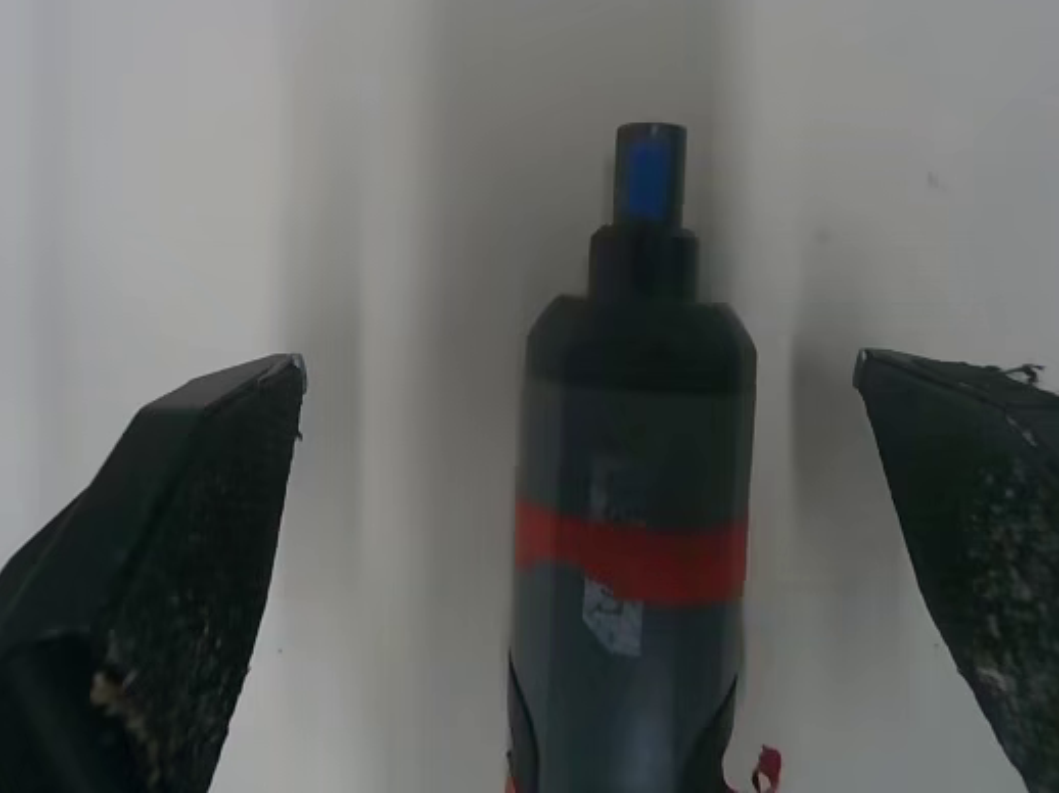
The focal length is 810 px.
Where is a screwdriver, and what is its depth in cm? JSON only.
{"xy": [638, 507], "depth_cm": 9.7}
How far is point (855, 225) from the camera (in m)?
0.119
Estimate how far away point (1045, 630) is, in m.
0.068
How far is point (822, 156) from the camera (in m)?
0.120
